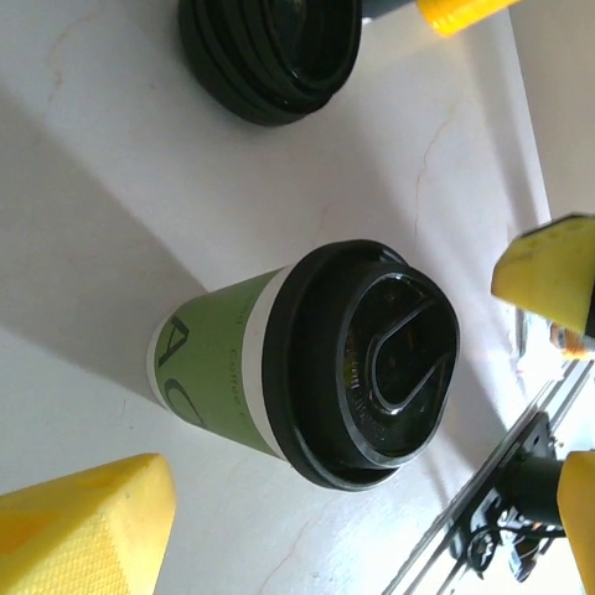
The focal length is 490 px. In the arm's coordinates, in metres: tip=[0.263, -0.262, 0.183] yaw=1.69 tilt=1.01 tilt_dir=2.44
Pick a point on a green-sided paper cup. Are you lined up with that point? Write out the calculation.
Green-sided paper cup: pixel (316, 362)
Where the gripper would land if it went straight down: (64, 429)
Error right in the picture: about 0.029 m
Error up in the picture: about 0.024 m
Picture right, in the arm's axes = (cos(yaw), sin(yaw)) = (cos(1.69), sin(1.69)) = (-0.119, 0.993)
Picture up, in the arm's axes = (-sin(yaw), cos(yaw)) = (-0.993, -0.119)
Move = error right * picture right + error up * picture up = 0.029 * (-0.119, 0.993) + 0.024 * (-0.993, -0.119) = (-0.027, 0.026) m
Target = tip + move = (0.263, -0.262) + (-0.027, 0.026) = (0.236, -0.236) m
Length of the move = sqrt((-0.027)^2 + 0.026^2) = 0.037 m
Lined up (within 0.02 m)? 0.037 >= 0.02, so no
